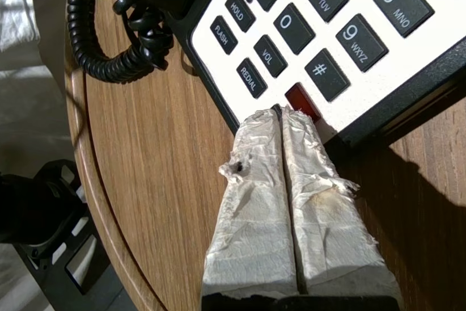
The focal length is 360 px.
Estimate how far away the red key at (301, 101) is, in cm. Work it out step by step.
Actual size ~ 1.5 cm
Endpoints: (291, 88), (316, 122)
Size in the image = sqrt((316 - 291)**2 + (122 - 88)**2) = 42 px
Depth = focal length * actual size / size in the image = 360 * 1.5 / 42 = 12.9 cm
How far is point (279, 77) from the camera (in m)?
0.135
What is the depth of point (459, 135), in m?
0.134
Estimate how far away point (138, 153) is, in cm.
24.9
